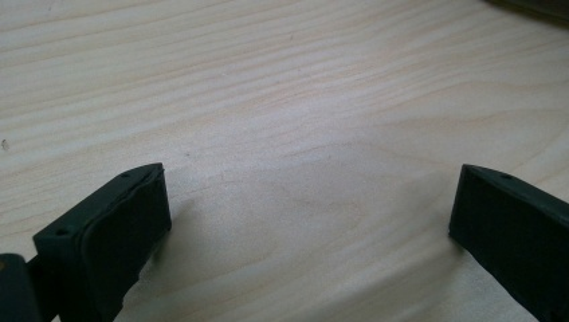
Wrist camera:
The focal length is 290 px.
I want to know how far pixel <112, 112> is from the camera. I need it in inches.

4.6

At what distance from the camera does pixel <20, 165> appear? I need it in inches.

4.2

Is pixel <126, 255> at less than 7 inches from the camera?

yep

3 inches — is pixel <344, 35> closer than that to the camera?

nope

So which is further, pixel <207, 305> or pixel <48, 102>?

pixel <48, 102>

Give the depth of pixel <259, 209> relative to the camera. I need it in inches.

3.9

